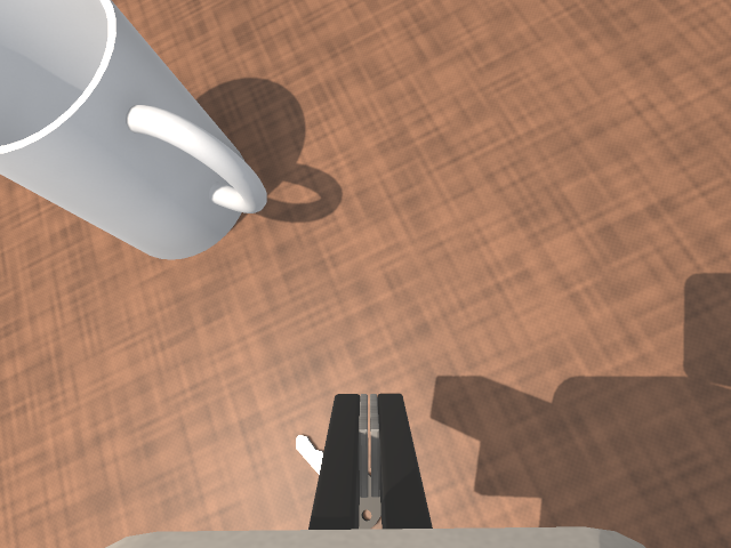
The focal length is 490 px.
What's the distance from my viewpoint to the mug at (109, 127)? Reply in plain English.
I'd estimate 16.7 cm.
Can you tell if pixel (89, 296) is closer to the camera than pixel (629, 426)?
No.
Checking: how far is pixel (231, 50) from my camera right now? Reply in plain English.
The depth is 28.7 cm.
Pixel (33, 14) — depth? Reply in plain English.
The camera is 19.0 cm from pixel (33, 14).
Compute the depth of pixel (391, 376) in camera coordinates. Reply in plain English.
About 21.1 cm.
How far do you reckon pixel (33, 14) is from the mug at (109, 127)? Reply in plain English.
Around 6.8 cm.
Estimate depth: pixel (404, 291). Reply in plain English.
I'd estimate 22.1 cm.
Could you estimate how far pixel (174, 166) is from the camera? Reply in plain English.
Pixel (174, 166) sits about 19.9 cm away.
